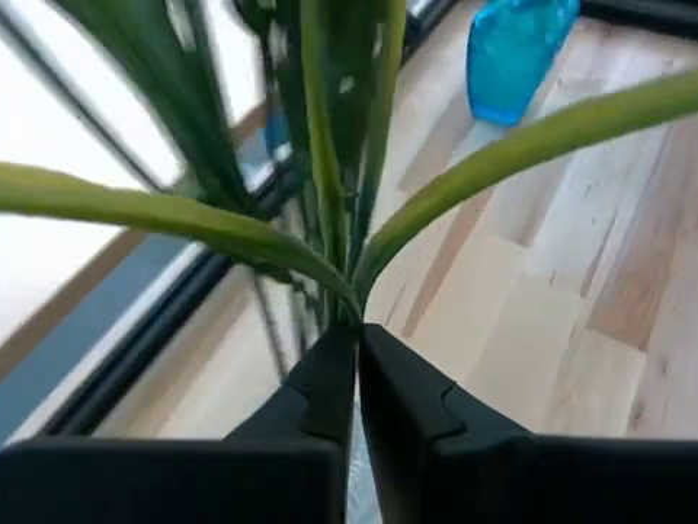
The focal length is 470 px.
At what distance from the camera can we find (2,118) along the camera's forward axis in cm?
46.6

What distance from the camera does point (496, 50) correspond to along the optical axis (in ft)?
1.24

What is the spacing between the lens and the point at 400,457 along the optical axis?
73 millimetres

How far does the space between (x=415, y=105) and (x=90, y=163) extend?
1.018 feet

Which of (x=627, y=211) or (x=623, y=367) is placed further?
(x=627, y=211)

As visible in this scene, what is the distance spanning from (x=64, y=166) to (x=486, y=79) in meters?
0.39

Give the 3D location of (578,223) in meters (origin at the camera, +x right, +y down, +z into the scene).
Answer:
(0.174, -0.029, 0.372)

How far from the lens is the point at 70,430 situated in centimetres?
27.3

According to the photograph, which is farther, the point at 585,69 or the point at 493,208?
the point at 585,69

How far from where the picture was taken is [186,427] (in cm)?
28.8

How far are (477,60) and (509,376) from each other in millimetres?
252

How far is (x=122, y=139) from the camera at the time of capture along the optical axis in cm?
44.3

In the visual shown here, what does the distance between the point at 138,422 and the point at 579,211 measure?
0.35m

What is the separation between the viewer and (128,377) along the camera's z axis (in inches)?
11.72

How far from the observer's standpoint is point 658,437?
284mm

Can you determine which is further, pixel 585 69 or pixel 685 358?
pixel 585 69

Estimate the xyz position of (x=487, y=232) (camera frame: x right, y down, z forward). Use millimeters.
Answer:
(105, -23, 368)
